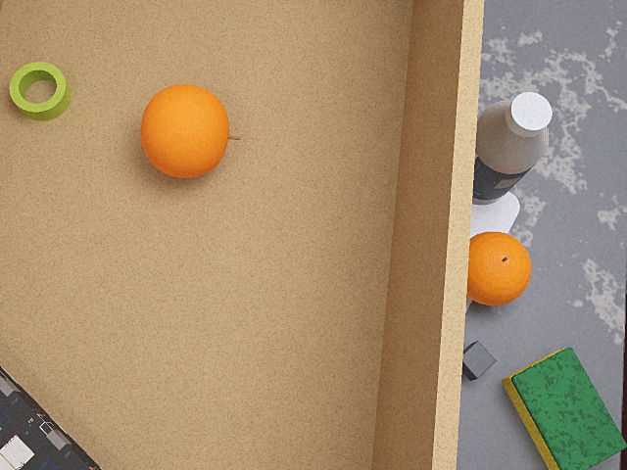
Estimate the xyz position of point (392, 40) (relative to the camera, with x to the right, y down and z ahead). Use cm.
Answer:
(7.4, -18.2, 69.4)

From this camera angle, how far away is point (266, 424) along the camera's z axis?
59.4 cm

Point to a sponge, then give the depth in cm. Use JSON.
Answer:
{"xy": [563, 412], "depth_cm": 58.5}

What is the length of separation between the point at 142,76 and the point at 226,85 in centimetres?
7.6

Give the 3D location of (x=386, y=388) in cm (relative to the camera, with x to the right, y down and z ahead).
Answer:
(5.6, 11.7, 56.7)

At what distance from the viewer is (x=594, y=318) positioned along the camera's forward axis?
2.096 ft

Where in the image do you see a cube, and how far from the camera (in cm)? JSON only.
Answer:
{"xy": [476, 360], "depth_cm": 60.0}

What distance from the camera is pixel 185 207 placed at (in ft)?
2.093

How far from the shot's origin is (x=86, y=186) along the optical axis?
0.637 m

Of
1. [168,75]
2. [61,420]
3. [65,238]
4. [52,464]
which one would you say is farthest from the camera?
[168,75]

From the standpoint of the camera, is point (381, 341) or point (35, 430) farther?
point (381, 341)

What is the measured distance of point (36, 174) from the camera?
0.637 meters

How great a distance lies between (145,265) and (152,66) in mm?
185

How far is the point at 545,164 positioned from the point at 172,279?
34.7cm

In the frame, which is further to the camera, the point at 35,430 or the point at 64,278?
the point at 64,278

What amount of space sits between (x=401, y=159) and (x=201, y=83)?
192mm

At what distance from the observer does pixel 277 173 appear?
65.2 centimetres

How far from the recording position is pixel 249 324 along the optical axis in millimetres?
615

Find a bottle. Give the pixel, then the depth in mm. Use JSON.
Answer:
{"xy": [508, 144], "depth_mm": 555}

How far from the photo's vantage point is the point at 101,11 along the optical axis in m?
0.682
